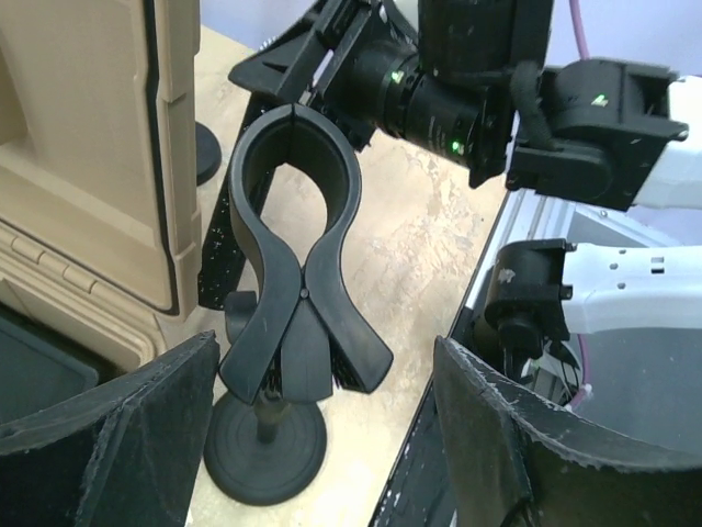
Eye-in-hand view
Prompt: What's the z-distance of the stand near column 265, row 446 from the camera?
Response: 412 millimeters from the camera.

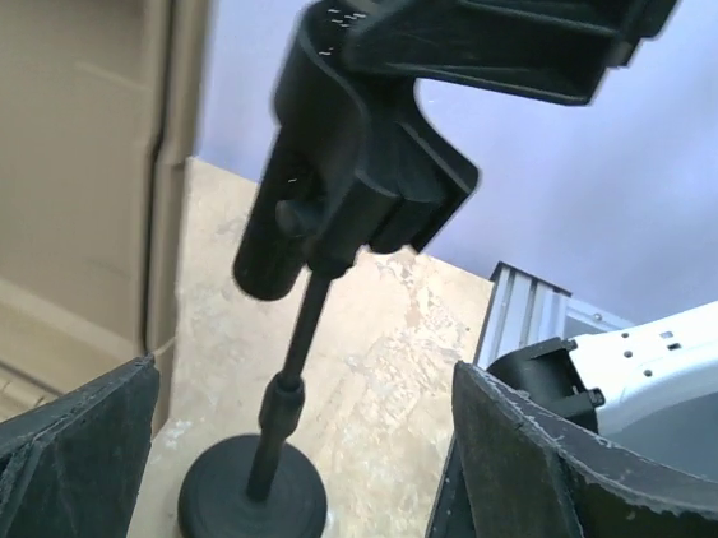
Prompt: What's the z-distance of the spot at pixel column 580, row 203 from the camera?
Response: 664 millimeters from the camera.

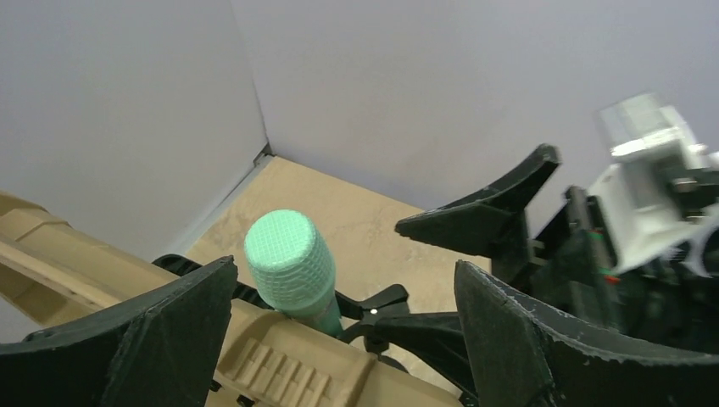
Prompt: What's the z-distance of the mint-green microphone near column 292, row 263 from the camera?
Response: 171 millimeters from the camera.

